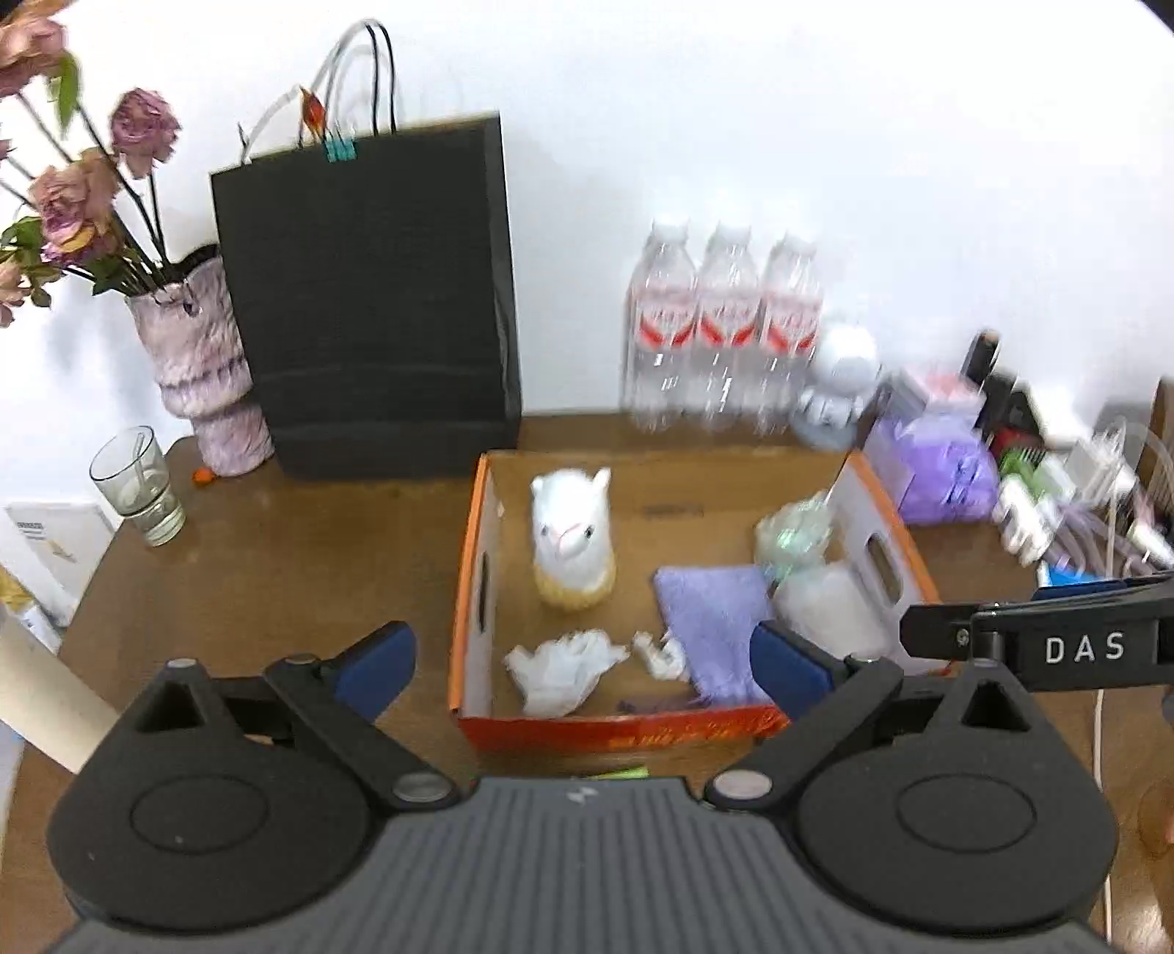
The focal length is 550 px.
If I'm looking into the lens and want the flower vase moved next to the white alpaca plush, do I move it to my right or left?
left

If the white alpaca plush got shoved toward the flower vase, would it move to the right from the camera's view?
no

